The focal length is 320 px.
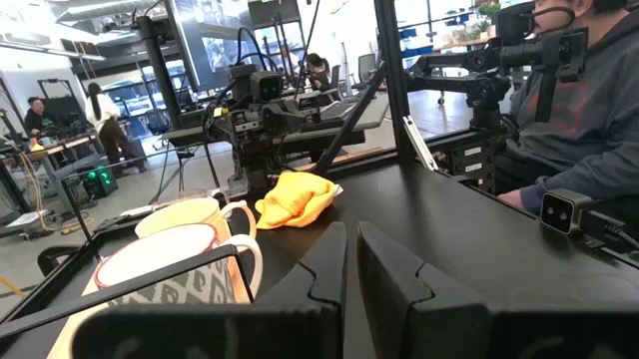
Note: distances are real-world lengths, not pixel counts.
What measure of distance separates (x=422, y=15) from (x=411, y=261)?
5.147m

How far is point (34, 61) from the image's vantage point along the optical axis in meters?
4.359

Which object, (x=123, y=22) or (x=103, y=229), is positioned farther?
(x=123, y=22)

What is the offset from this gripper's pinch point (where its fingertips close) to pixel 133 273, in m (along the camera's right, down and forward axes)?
(-0.133, 0.040, 0.099)

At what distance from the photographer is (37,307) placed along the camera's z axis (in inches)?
19.14

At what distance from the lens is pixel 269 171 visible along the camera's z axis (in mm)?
753

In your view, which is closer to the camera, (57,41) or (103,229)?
(103,229)

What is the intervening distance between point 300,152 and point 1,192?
4345 mm

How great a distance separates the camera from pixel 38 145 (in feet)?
12.362

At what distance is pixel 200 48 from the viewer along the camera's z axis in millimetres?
1086

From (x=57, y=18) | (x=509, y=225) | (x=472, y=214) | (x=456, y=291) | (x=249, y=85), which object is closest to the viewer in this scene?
(x=456, y=291)

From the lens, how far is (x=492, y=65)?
29.94 inches

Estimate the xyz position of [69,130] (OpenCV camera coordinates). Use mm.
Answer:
(-3408, -710, 4311)

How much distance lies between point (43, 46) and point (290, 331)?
610.8 cm

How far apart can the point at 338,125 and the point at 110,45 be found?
5.431 m

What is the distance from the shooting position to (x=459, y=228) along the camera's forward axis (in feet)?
1.448

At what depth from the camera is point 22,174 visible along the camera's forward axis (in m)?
3.739

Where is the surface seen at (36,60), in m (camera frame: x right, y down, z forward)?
(-3.914, -1.680, 4.385)

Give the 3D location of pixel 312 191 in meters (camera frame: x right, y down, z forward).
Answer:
(-0.018, 0.016, 0.573)

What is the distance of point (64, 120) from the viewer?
430.0 cm

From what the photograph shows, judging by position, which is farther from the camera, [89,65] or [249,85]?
[89,65]

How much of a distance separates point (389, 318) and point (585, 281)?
1.099 ft

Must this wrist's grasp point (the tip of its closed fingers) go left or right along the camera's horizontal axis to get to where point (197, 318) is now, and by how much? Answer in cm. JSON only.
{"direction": "left", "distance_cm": 2.4}

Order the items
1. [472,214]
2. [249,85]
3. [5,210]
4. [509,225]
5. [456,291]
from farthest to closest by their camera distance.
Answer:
[5,210], [249,85], [472,214], [509,225], [456,291]

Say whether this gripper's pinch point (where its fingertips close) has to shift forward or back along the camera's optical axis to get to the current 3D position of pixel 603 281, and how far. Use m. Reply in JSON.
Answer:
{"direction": "forward", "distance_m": 0.188}

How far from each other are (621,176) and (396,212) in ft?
1.517

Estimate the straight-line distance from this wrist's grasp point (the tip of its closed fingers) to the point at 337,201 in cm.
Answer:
51.8
